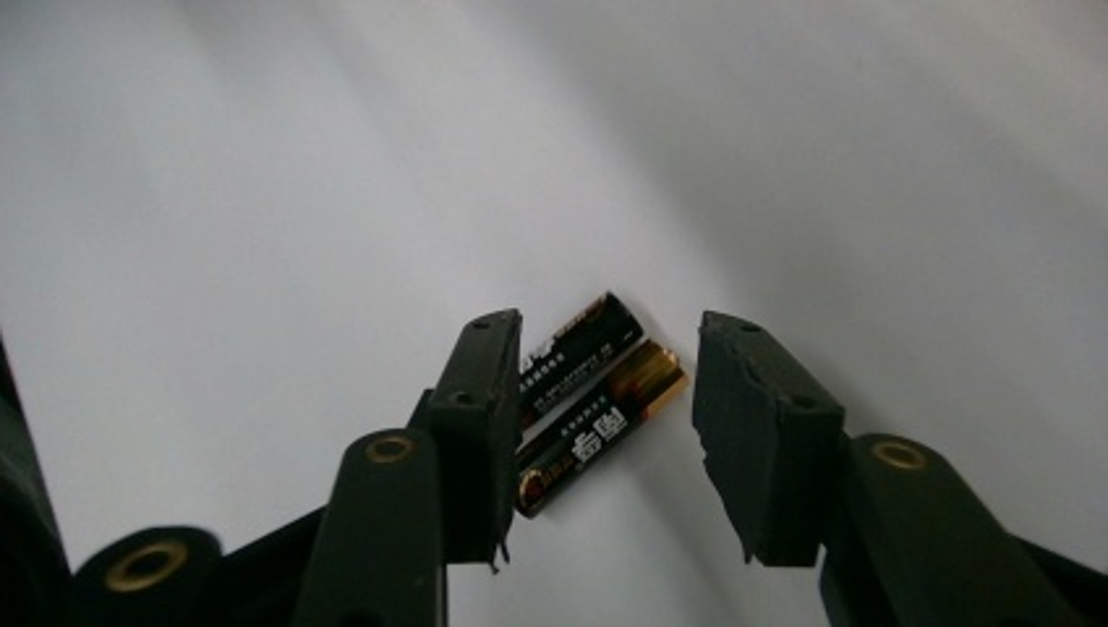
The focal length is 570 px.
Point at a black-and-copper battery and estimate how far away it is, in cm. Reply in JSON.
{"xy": [644, 382], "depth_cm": 13.0}
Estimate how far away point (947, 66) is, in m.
0.145
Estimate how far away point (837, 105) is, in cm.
14.8
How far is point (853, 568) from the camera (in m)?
0.062
